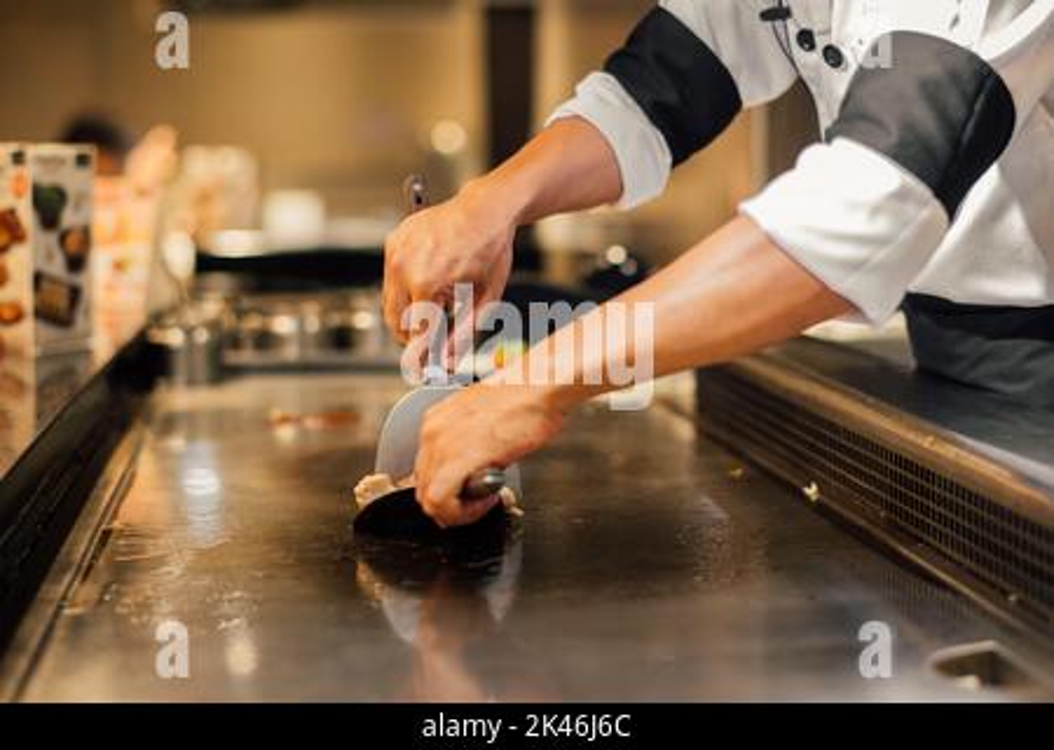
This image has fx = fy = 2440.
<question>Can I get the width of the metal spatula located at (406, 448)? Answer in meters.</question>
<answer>0.10 meters</answer>
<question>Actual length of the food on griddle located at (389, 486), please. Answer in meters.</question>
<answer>0.11 meters</answer>
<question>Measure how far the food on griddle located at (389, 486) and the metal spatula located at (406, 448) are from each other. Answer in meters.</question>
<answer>0.04 meters</answer>
